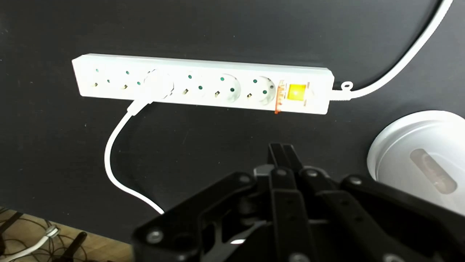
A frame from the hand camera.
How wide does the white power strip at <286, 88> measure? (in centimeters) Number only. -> 5.6
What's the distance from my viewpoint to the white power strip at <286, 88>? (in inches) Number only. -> 12.6
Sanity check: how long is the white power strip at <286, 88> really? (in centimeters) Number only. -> 32.4
